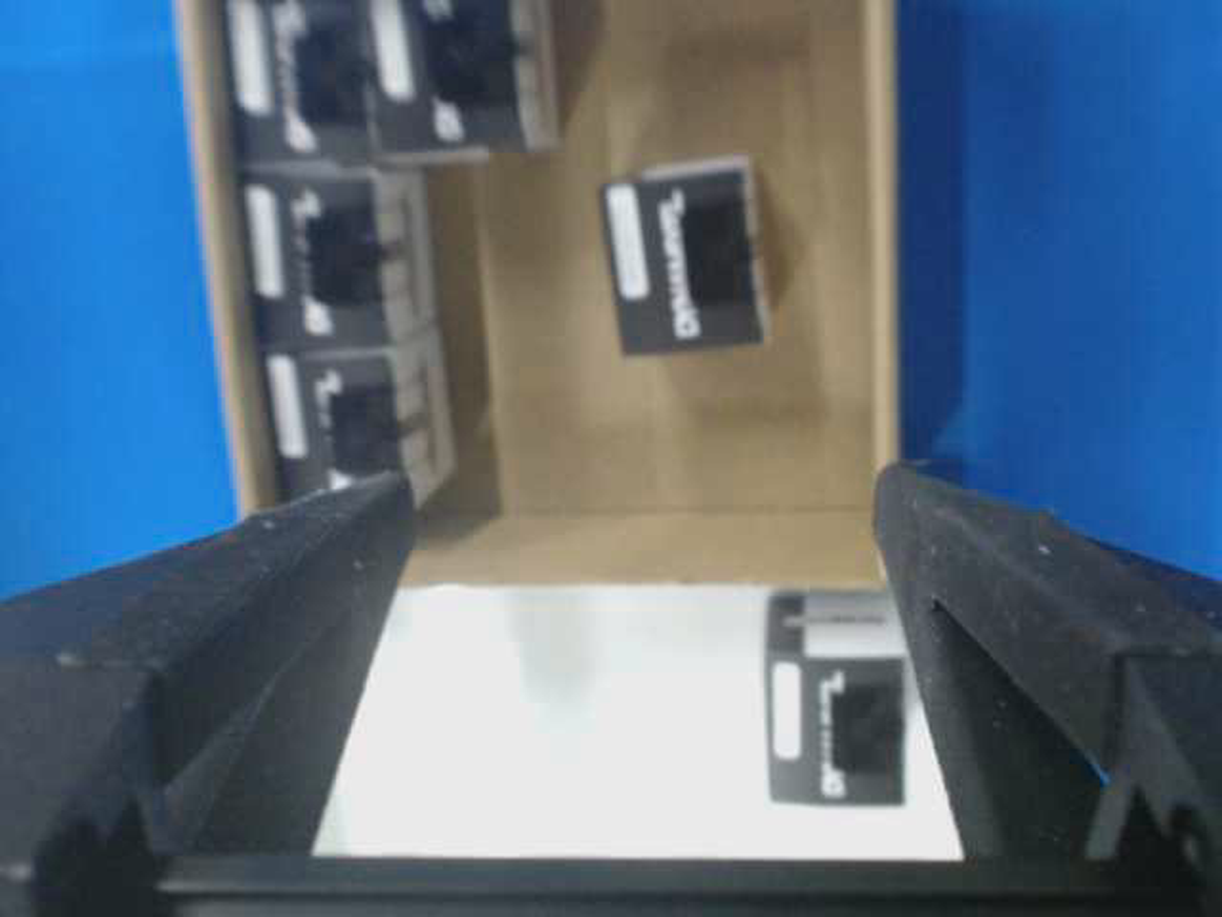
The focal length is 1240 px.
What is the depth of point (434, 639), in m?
0.51
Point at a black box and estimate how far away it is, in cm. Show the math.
Position in the image: (680, 220)
Edges: (675, 166), (695, 348)
Apparent span = √((695 - 675)² + (348 - 166)²) = 183 px
Actual span ≈ 5.8 cm
Distance from the camera = focal length × actual span / apparent span = 1240 × 5.8 / 183 = 39.3 cm
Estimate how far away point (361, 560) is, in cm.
13.6
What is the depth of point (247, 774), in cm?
12.2
